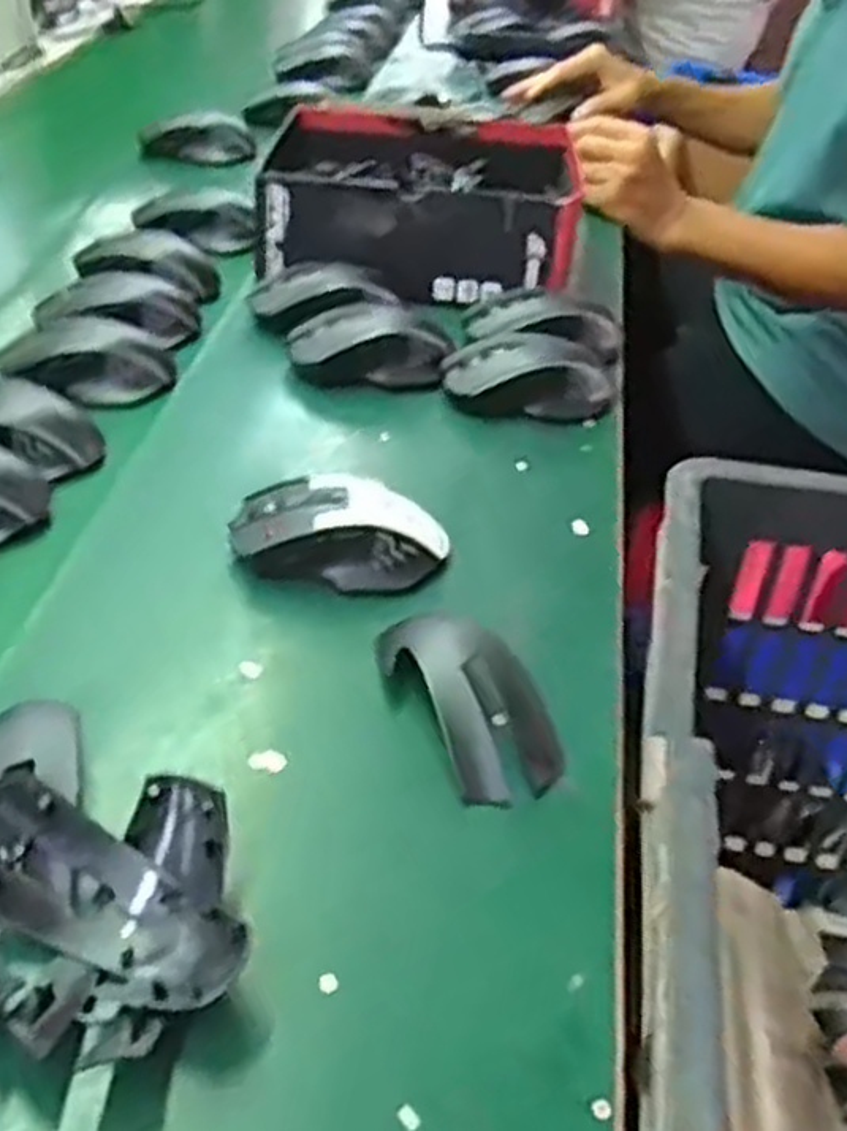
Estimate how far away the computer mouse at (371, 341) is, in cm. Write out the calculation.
Edges: (287, 342), (455, 348)
Actual size ≈ 11.7 cm
Apparent size = sqrt((455 - 287)^2 + (348 - 342)^2) = 168 px
Focal length ≈ 1160 px
Distance from the camera = focal length * actual size / apparent size = 1160 * 11.7 / 168 = 80.8 cm
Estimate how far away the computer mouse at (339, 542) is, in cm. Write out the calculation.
Edges: (234, 515), (449, 557)
Actual size ≈ 11.9 cm
Apparent size = sqrt((449 - 234)^2 + (557 - 515)^2) = 219 px
Distance from the camera = focal length * actual size / apparent size = 1160 * 11.9 / 219 = 63.0 cm
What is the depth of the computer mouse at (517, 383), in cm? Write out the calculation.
Edges: (443, 371), (614, 383)
Actual size ≈ 11.5 cm
Apparent size = sqrt((614 - 443)^2 + (383 - 371)^2) = 171 px
Distance from the camera = focal length * actual size / apparent size = 1160 * 11.5 / 171 = 78.0 cm
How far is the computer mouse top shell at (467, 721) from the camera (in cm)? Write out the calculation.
Edges: (414, 616), (538, 797)
Actual size ≈ 10.2 cm
Apparent size = sqrt((538 - 414)^2 + (797 - 616)^2) = 219 px
Distance from the camera = focal length * actual size / apparent size = 1160 * 10.2 / 219 = 54.0 cm
